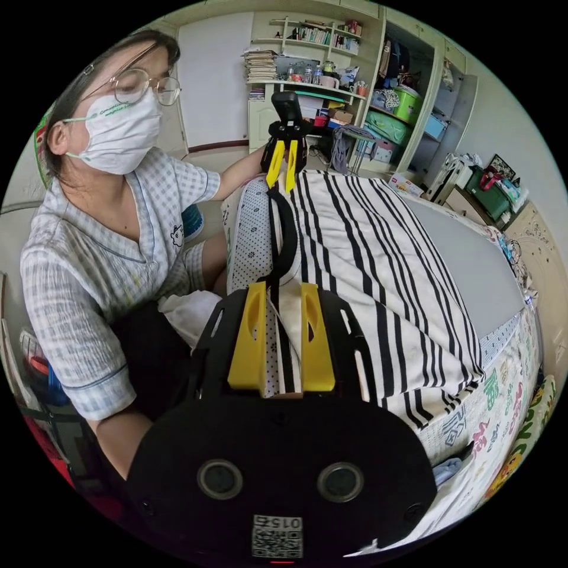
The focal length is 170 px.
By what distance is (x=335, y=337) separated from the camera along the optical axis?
0.077 metres

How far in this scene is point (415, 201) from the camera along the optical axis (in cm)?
45.7

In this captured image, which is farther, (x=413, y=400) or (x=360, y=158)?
(x=360, y=158)

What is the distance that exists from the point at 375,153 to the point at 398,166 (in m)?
0.410

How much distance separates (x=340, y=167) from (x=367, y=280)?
2.152 meters

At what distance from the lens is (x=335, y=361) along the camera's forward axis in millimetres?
66

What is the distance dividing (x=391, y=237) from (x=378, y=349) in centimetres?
24.6

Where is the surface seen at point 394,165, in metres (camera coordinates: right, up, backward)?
(1.692, 1.833, -1.782)

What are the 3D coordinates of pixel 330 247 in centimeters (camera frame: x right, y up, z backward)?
(8.0, 6.7, -26.9)

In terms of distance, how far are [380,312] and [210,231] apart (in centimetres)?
118.6

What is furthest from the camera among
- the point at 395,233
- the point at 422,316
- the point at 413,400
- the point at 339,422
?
the point at 395,233

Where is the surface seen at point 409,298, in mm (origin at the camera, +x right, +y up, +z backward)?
(217, -19, -237)

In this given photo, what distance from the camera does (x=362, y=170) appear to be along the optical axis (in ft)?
6.126

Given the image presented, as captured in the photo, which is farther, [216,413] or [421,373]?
[421,373]

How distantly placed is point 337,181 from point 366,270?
12.27 inches

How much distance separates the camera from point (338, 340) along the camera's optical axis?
0.248 ft

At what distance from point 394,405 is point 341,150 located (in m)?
2.328

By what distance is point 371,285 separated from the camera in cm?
23.9

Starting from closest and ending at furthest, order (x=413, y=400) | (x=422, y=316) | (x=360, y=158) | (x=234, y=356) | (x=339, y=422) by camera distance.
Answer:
(x=339, y=422) → (x=234, y=356) → (x=413, y=400) → (x=422, y=316) → (x=360, y=158)

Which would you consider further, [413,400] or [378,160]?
[378,160]

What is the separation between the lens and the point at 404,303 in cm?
22.8

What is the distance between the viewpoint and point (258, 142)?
1.712 meters

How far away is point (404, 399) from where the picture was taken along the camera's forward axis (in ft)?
0.543
